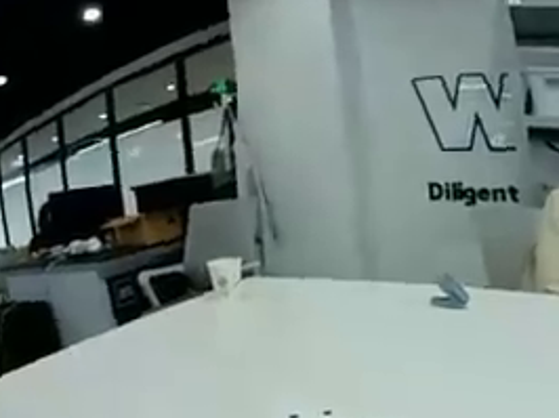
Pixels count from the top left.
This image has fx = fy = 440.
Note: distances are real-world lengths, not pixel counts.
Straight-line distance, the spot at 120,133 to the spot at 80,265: 2.6 metres.
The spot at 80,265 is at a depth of 2.1 metres.
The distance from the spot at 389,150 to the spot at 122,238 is 1.6 metres.
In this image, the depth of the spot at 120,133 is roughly 4.4 metres.
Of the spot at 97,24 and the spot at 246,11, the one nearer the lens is the spot at 246,11.
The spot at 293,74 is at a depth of 2.7 metres.
